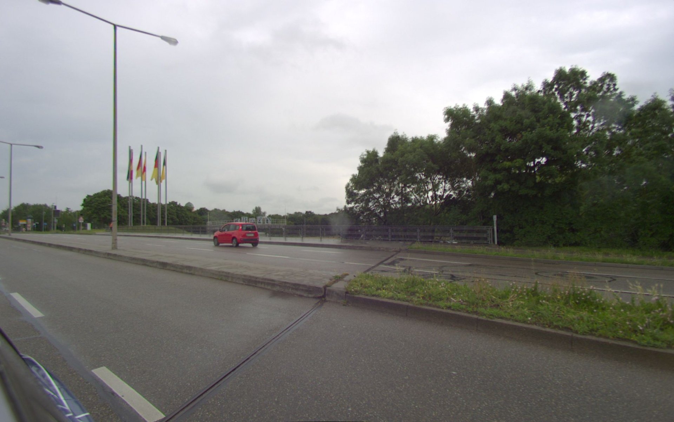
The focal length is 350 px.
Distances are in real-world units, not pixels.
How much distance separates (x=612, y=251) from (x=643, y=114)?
6.75m

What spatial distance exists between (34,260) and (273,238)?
436 inches

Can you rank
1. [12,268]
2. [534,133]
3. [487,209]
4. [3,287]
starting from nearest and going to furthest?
[3,287], [12,268], [534,133], [487,209]

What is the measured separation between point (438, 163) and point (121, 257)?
17688 millimetres

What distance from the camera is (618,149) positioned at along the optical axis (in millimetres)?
18152

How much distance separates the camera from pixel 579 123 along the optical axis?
18.8 meters

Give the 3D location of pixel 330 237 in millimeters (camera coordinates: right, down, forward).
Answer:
(-119, 2197, 28351)

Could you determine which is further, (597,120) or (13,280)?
(597,120)

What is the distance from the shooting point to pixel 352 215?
28.6m

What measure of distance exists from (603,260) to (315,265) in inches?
454

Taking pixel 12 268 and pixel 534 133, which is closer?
pixel 12 268

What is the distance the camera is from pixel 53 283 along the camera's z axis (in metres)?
8.66

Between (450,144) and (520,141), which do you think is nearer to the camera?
(520,141)

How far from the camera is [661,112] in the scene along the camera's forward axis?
1718 cm

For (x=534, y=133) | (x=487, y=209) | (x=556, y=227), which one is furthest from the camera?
(x=487, y=209)

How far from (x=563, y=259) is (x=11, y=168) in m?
52.2

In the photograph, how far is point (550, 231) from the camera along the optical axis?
61.7 feet

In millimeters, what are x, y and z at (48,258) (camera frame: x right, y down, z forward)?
(-12710, 2106, 15696)

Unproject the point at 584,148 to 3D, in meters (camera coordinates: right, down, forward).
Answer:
(12.10, -2.87, 16.77)

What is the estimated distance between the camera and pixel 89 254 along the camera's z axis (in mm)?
15913

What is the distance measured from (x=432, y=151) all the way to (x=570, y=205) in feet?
27.5

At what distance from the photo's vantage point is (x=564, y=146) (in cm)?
1692

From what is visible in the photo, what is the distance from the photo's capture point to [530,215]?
19359 mm
